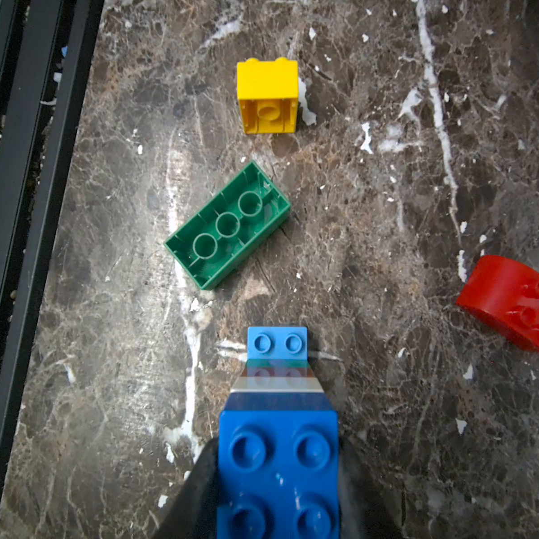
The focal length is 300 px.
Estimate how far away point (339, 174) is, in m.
0.185
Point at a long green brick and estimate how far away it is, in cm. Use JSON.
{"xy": [231, 225], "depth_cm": 16.9}
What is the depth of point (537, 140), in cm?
18.6
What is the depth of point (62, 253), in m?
0.183
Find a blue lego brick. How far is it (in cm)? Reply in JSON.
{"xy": [276, 448], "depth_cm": 7.7}
